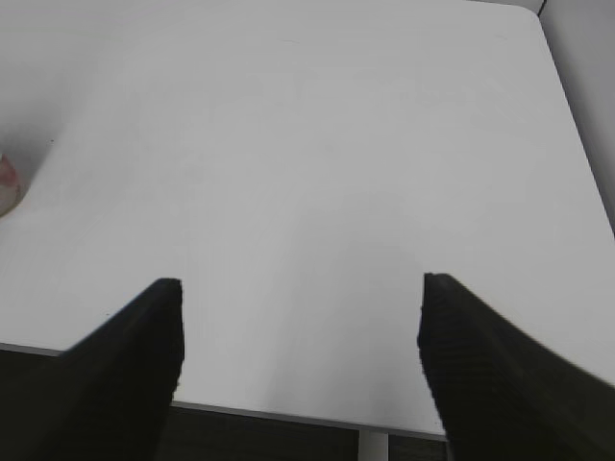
Between pixel (283,30) and pixel (161,109), the one closer to the camera is pixel (161,109).
When pixel (470,374) and pixel (430,87) are compared by distance to the camera, the closer is pixel (470,374).
Pixel (138,133) lies at roughly 47 cm from the camera.
From the lens, pixel (72,385) is about 7 cm away.
Pixel (138,133) lies at a distance from pixel (470,374) of about 44 cm.
A string stretched from pixel (72,385) to pixel (161,109) would measure 46 cm.
